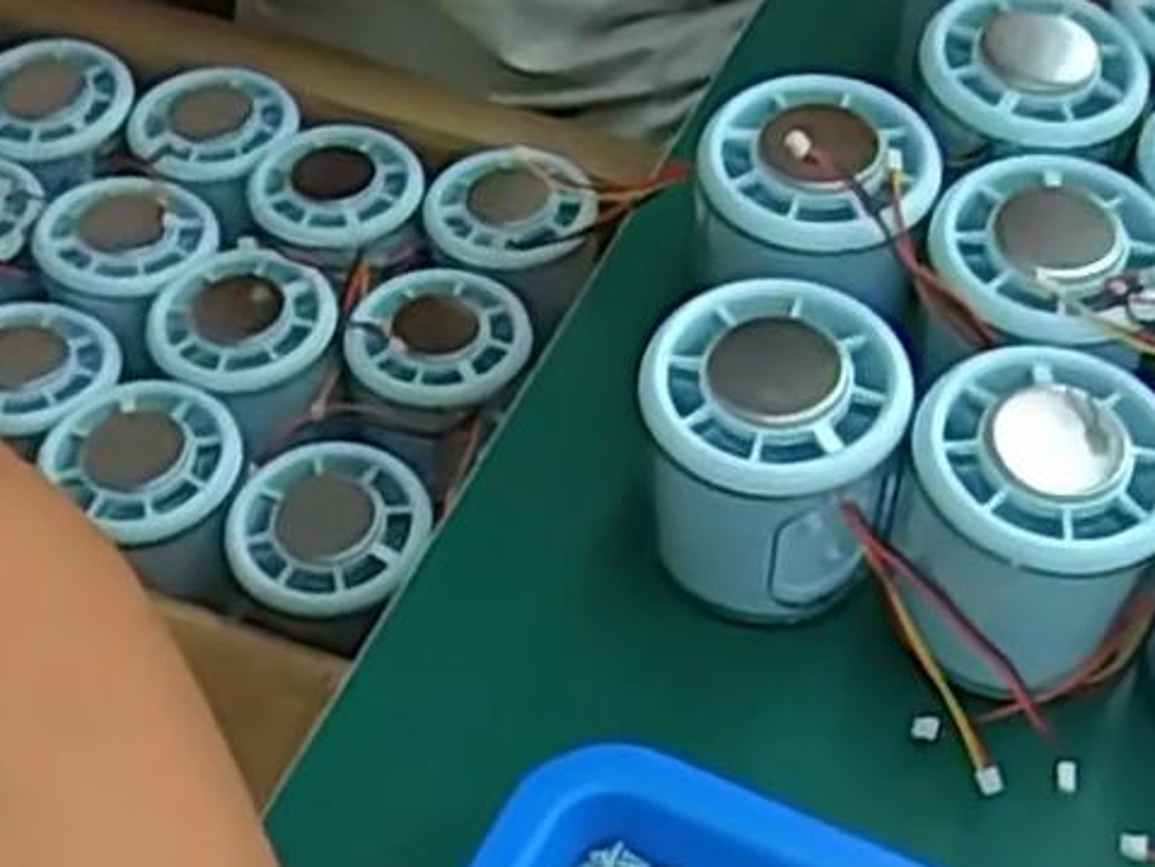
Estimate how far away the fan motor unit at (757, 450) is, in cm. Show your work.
Edge pixels: (773, 278), (773, 625)
Actual size ≈ 7.7 cm
Size in the image = 625 − 278 = 347 px
Focal length ≈ 1710 px
Depth = focal length × actual size / size in the image = 1710 × 7.7 / 347 = 37.9 cm
